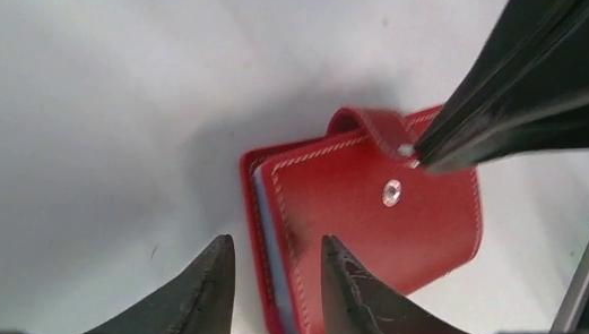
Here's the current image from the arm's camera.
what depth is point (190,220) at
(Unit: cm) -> 16.1 cm
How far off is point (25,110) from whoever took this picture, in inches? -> 5.2 in
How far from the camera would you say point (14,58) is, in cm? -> 13.2 cm
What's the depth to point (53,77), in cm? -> 13.8 cm
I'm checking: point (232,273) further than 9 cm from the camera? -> yes
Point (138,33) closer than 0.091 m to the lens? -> no
